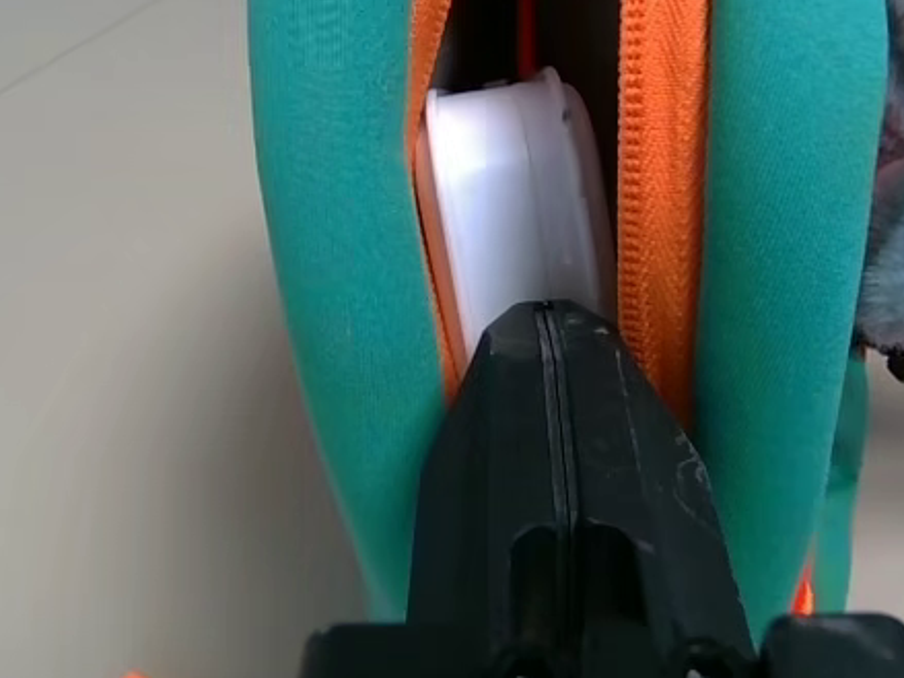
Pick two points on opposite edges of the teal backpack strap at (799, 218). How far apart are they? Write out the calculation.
True size ~ 1.9 cm
Edges: (707, 218), (867, 218)
Apparent size = 867 - 707 = 160 px
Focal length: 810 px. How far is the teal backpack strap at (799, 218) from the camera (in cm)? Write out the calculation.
Distance from the camera = focal length * true size / apparent size = 810 * 1.9 / 160 = 9.6 cm
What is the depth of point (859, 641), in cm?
6.6
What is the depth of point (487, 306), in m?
0.12
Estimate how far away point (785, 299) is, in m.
0.10
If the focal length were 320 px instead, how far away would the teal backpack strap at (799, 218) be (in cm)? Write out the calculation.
Distance from the camera = focal length * true size / apparent size = 320 * 1.9 / 160 = 3.8 cm
